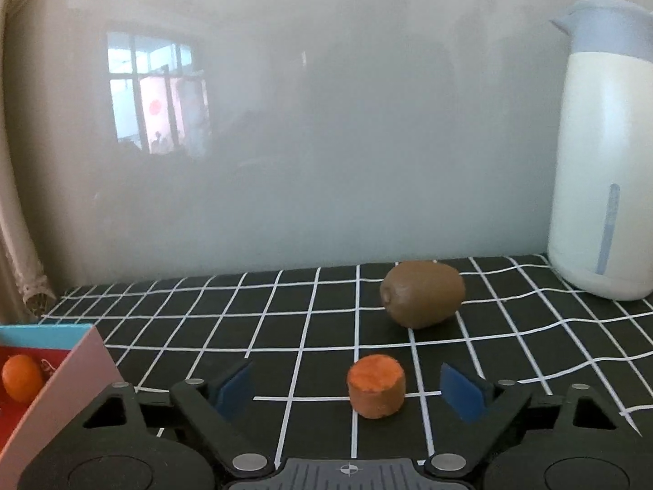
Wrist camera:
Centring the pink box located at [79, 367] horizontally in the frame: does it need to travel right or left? right
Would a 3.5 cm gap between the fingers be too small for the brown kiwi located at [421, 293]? yep
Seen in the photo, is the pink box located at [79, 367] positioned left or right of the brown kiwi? left
